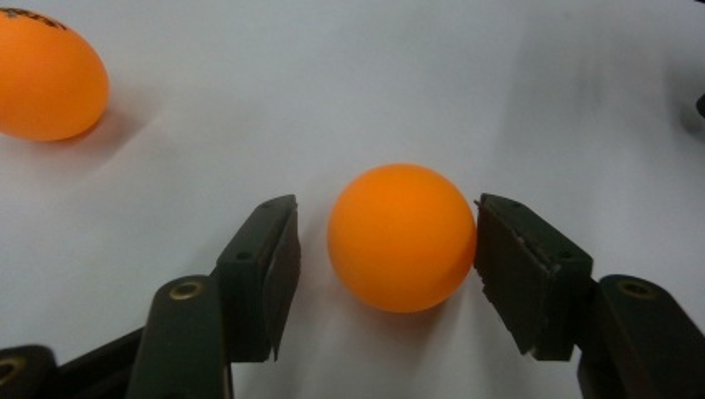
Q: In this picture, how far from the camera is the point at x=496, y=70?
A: It's roughly 7.3 in from the lens.
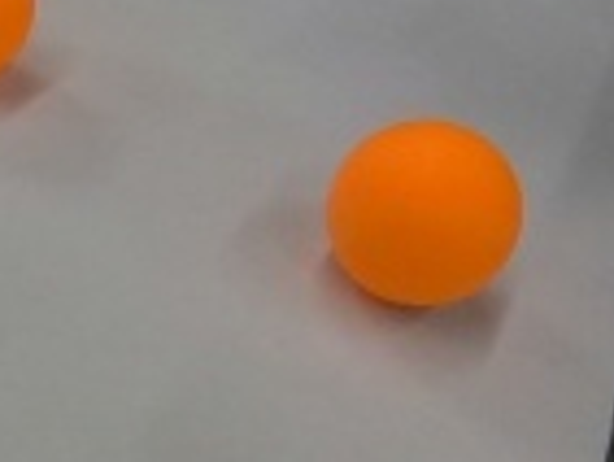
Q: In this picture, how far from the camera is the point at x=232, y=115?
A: It's roughly 10.6 in from the lens.
